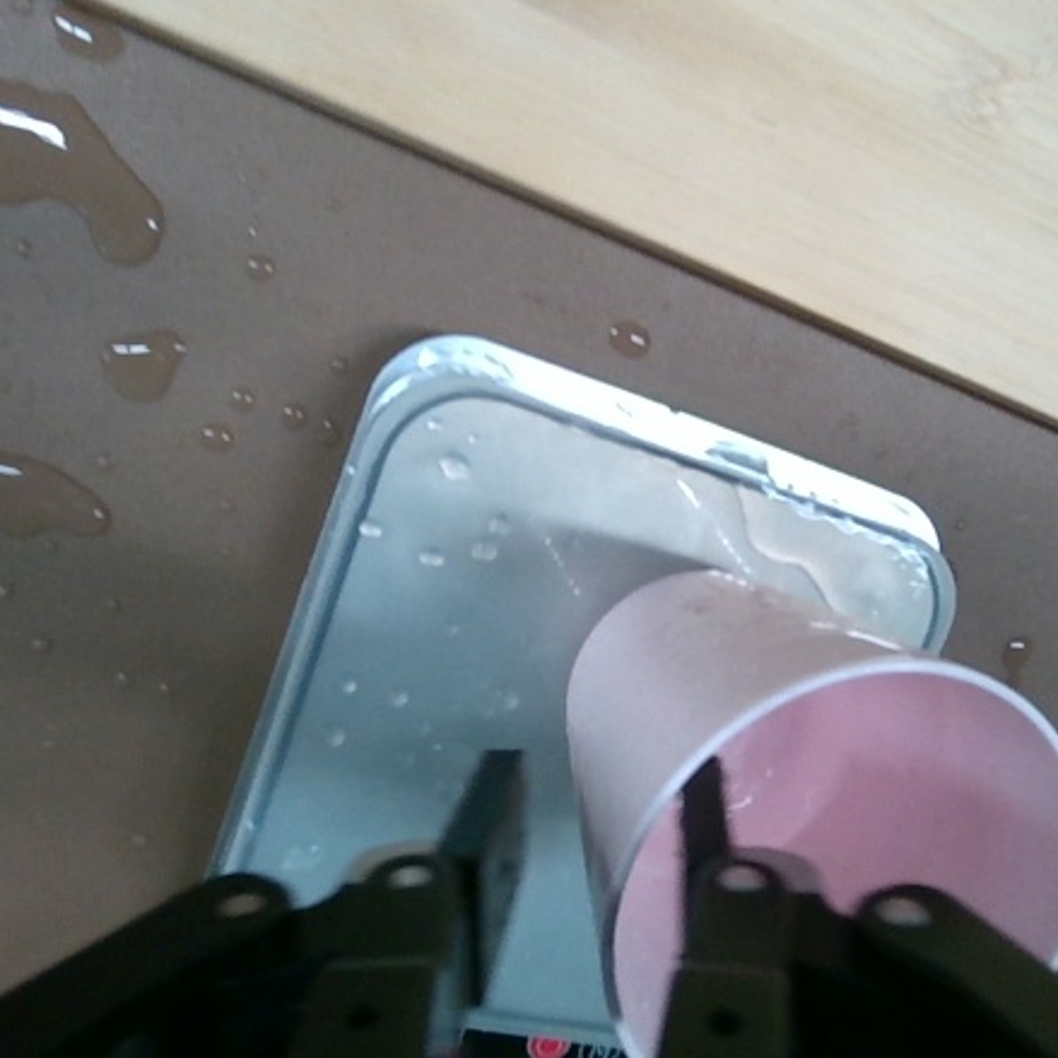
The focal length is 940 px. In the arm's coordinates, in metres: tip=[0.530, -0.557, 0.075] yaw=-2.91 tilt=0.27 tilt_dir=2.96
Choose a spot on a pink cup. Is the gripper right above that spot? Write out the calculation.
Pink cup: at (883, 762)
Spot straight below the gripper: (599, 843)
Gap right in the picture ≈ 0.060 m
Gap up in the picture ≈ 0.001 m
Picture right, in the arm's axes = (cos(yaw), sin(yaw)) = (cos(-2.91), sin(-2.91)) = (-0.973, -0.230)
Picture up, in the arm's axes = (-sin(yaw), cos(yaw)) = (0.230, -0.973)
Move = gap right × picture right + gap up × picture up = 0.060 × (-0.973, -0.230) + 0.001 × (0.230, -0.973) = (-0.058, -0.015) m
Goal = tip + move = (0.530, -0.557) + (-0.058, -0.015) = (0.472, -0.572) m
Distance to move = √((-0.058)² + (-0.015)²) = 0.060 m
Lined up (within 0.02 m)? 0.060 ≥ 0.02, so no
